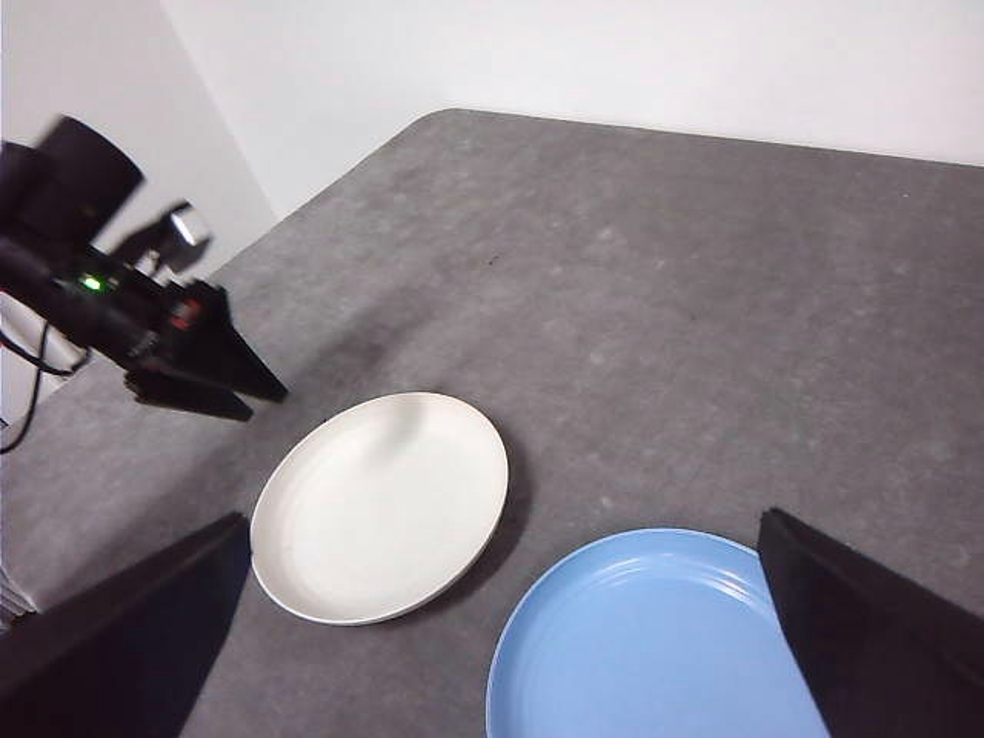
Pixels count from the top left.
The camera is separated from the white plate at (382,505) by 20.7 inches.
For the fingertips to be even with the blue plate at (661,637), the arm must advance 8.7 inches.
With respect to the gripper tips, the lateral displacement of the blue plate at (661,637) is 3.7 inches right.
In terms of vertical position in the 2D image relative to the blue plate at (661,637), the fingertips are further up.
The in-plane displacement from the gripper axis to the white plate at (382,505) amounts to 3.7 inches left and 8.5 inches down.
